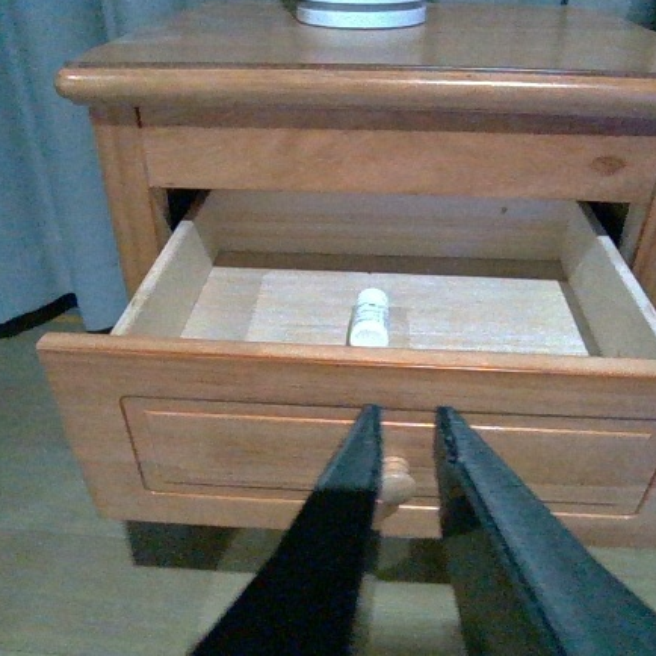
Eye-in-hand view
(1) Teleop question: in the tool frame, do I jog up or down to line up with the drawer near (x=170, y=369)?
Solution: In the gripper frame, the vertical direction toward the drawer near (x=170, y=369) is down.
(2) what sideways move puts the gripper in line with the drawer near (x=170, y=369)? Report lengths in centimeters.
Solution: 9.5 cm left.
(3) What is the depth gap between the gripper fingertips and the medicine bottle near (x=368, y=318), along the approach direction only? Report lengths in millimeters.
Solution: Around 282 mm forward.
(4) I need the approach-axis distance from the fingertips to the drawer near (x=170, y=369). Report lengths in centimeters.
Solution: 15.8 cm along the approach axis.
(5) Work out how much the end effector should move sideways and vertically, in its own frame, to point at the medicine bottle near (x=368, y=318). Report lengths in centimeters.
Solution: Move the gripper 0.5 cm right and 15.1 cm down.
